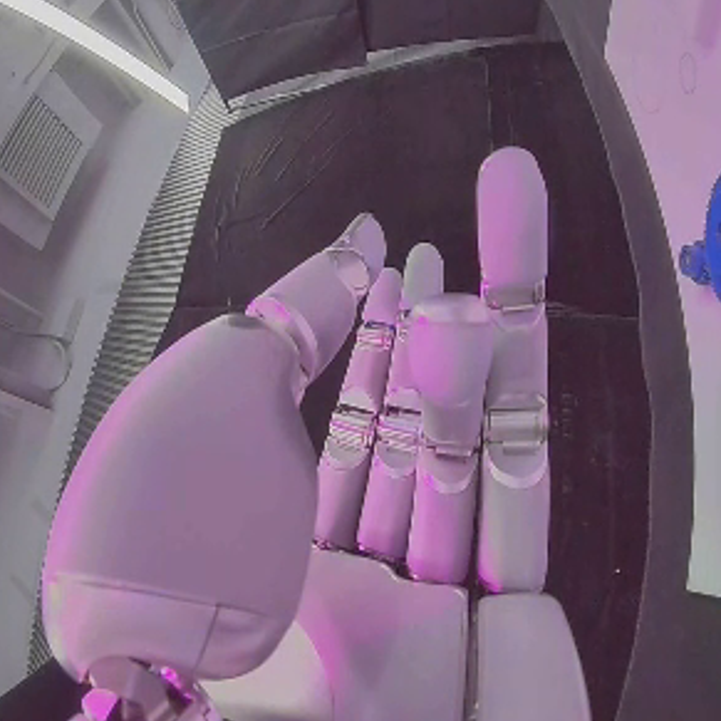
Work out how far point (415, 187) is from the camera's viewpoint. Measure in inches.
34.8 in
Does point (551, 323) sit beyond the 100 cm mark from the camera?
no
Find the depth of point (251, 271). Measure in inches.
37.8 in
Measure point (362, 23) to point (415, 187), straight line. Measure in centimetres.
62.1 cm
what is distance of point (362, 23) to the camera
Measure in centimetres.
100.1 cm
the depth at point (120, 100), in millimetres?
1531 mm
